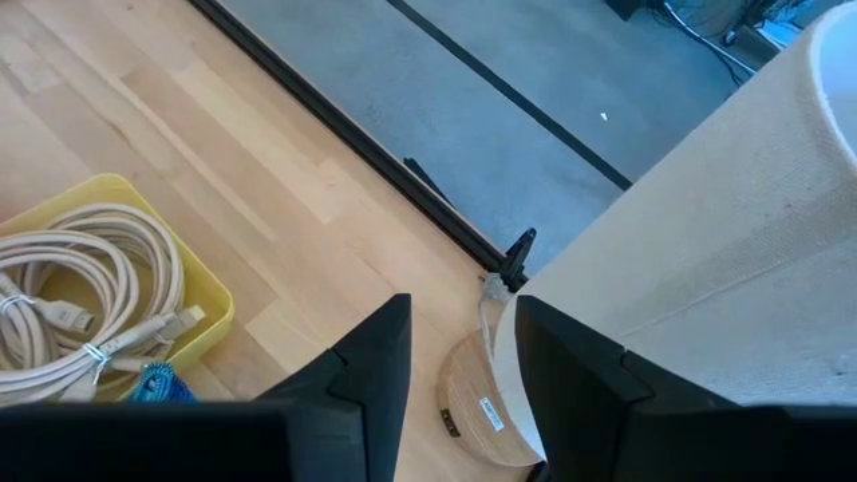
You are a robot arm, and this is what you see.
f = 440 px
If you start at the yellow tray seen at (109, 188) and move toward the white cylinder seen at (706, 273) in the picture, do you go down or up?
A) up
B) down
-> B) down
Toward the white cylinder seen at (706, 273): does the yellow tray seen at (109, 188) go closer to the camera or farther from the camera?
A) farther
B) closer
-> B) closer
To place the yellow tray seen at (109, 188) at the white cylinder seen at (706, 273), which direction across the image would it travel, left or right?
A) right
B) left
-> A) right
